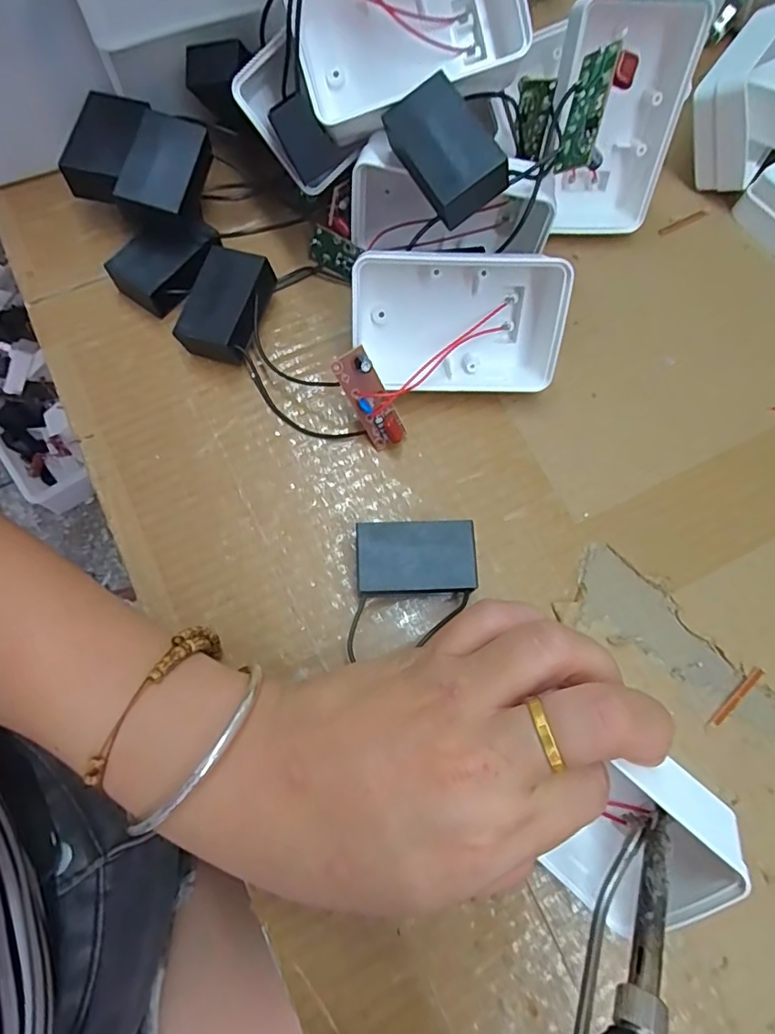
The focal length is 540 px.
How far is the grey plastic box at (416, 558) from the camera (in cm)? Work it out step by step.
Opposite edges: (356, 560), (476, 554)
Actual size: about 4.9 cm
Apparent size = sqrt((476 - 356)^2 + (560 - 554)^2) = 120 px
Depth = focal length * actual size / apparent size = 540 * 4.9 / 120 = 22.1 cm
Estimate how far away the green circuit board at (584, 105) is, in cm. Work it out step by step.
Opposite edges: (602, 46), (570, 170)
Actual size: about 5.0 cm
Apparent size = sqrt((602 - 570)^2 + (170 - 46)^2) = 128 px
Depth = focal length * actual size / apparent size = 540 * 5.0 / 128 = 21.1 cm
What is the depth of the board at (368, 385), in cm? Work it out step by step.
Opposite edges: (346, 353), (394, 446)
Actual size: about 4.5 cm
Apparent size = sqrt((394 - 346)^2 + (446 - 353)^2) = 105 px
Depth = focal length * actual size / apparent size = 540 * 4.5 / 105 = 23.1 cm
